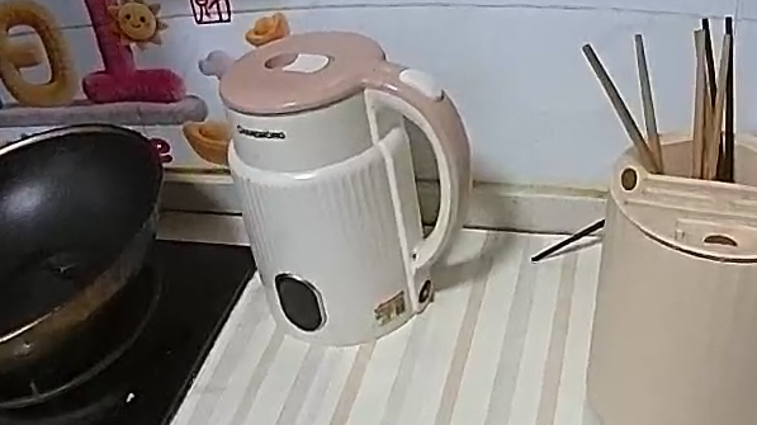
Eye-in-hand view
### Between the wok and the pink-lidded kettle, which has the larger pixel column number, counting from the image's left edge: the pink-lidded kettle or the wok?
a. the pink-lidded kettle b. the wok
a

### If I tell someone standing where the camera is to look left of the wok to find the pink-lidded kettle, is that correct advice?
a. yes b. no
b

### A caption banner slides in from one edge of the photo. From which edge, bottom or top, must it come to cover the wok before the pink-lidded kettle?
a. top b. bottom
b

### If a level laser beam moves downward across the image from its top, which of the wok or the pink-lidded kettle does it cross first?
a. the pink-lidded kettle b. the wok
a

